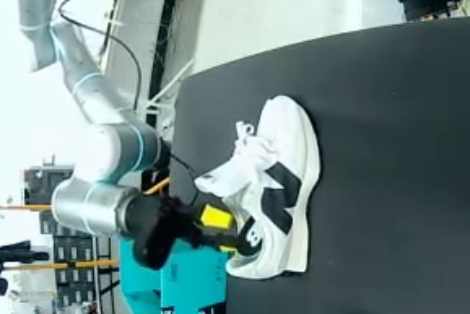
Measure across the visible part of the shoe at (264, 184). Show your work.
Actual span ≈ 25.5 cm
Edge pixels: (242, 123), (297, 272)
Span in pixels = √((297 − 242)² + (272 − 123)²) = 159 px
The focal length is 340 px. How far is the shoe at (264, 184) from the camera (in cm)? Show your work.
Distance from the camera = focal length × actual span ÷ span in pixels = 340 × 25.5 ÷ 159 = 54.5 cm
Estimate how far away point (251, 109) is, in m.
0.664
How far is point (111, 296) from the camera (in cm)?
337.0
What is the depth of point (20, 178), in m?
2.352
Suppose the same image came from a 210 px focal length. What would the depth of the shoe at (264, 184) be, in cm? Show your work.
Distance from the camera = focal length × actual span ÷ span in pixels = 210 × 25.5 ÷ 159 = 33.7 cm
